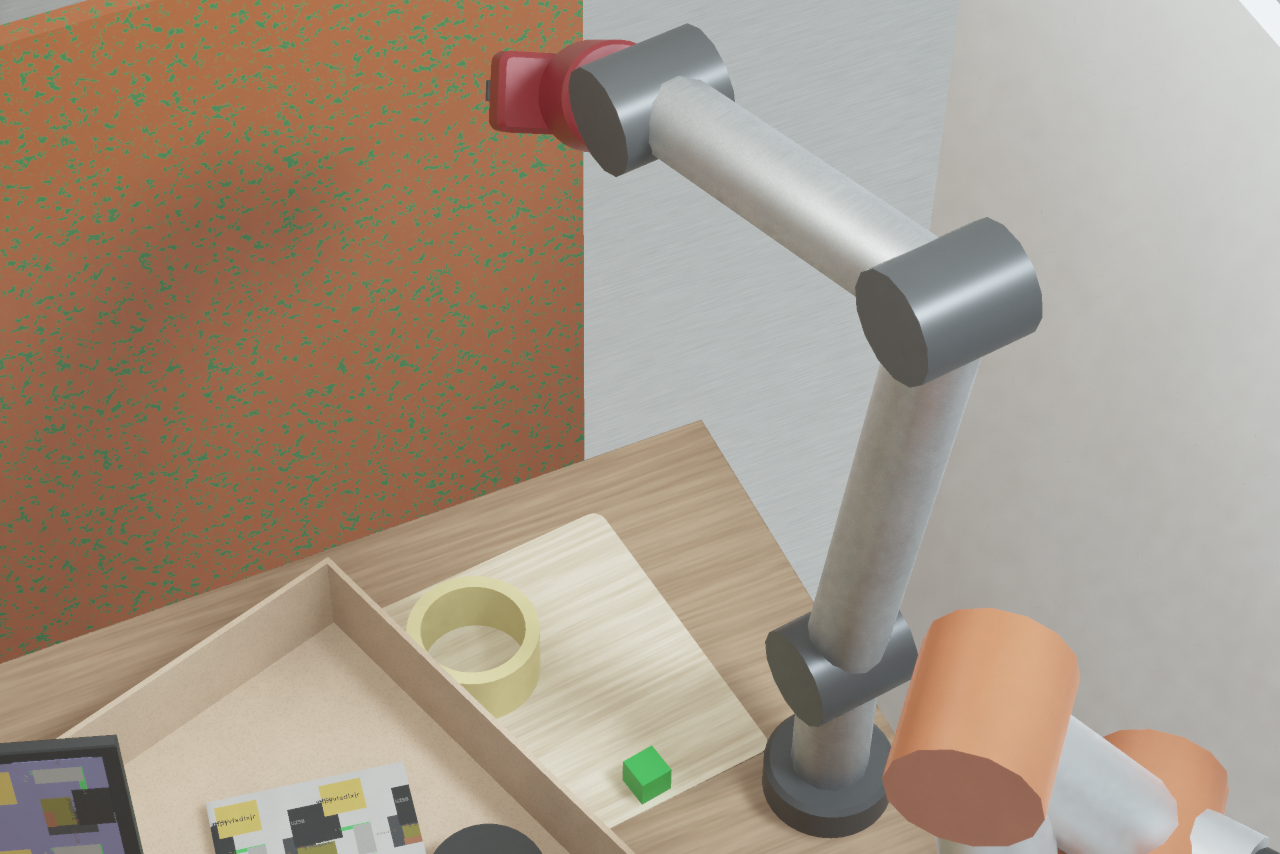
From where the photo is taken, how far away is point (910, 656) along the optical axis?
6.320ft

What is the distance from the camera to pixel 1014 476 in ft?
7.395

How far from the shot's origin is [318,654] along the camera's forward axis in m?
2.130

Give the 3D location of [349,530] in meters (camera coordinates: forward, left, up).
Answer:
(2.615, 0.262, -0.093)

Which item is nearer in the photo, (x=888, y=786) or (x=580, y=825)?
(x=888, y=786)

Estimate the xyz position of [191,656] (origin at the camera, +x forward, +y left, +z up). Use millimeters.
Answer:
(2043, 316, -162)

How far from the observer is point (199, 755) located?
6.801 feet

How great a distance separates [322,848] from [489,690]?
0.163 m

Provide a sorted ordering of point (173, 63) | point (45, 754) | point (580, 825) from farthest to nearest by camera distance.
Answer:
1. point (173, 63)
2. point (580, 825)
3. point (45, 754)

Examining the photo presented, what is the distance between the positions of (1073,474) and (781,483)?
1041 mm

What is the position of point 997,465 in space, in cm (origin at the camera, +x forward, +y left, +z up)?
(227.8, -28.1, -3.0)

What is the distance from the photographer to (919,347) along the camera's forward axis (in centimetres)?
156.6

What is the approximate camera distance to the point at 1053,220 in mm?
2044

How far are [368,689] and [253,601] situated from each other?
0.121 meters

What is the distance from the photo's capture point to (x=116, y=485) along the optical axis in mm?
2432

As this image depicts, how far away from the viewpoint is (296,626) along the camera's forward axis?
2116 mm

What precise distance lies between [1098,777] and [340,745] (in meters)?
0.615

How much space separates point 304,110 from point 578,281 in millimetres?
371

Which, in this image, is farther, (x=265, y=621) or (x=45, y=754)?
(x=265, y=621)

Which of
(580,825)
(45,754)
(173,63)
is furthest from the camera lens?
(173,63)

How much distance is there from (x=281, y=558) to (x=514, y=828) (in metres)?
0.632

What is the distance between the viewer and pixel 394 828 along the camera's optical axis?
202.5 centimetres
